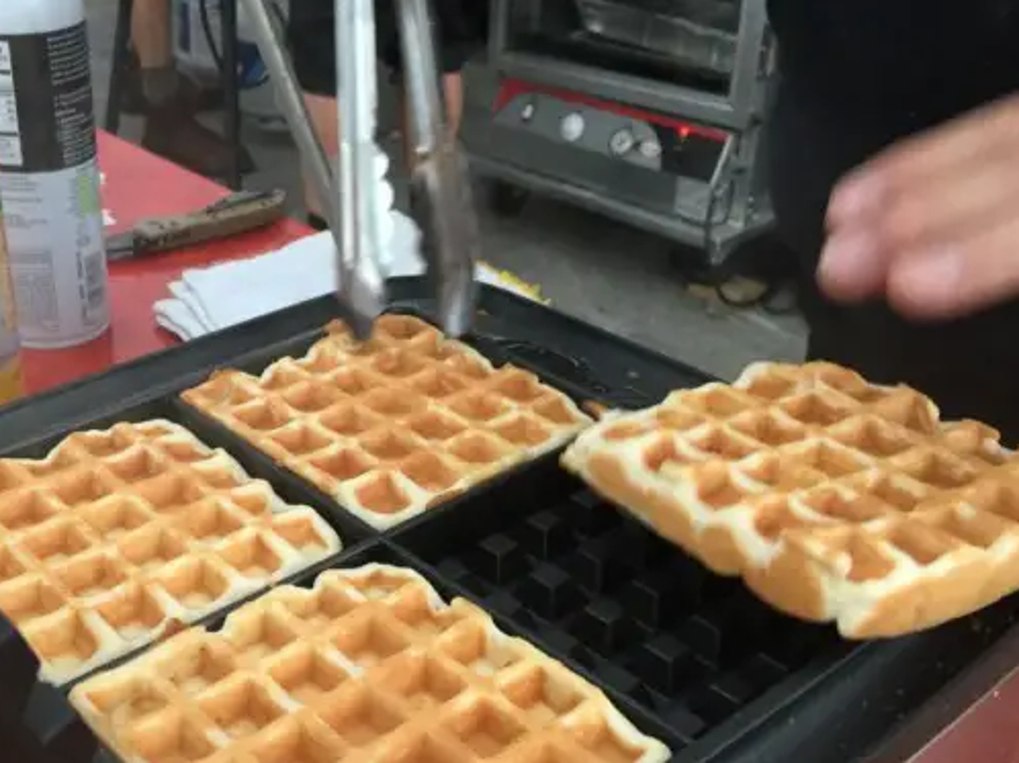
Say the depth of the white paper napkin seen at (277, 283). (in cm) A rough figure will do. Digits only.
Answer: 128
How far off is the white paper napkin seen at (277, 283) from the white aerosol can seen at (37, 121)? (in cm) A rough figure will do. Digits only.
Answer: 21
Quick one: depth of the white aerosol can seen at (37, 121)? (in cm) A rough figure will do. Digits only.
Answer: 113
